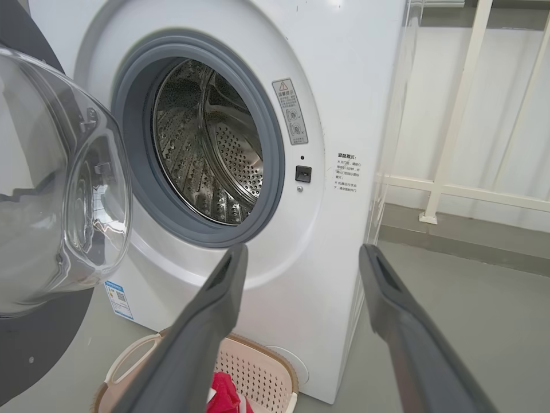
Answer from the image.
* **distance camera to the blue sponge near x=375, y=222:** Not visible
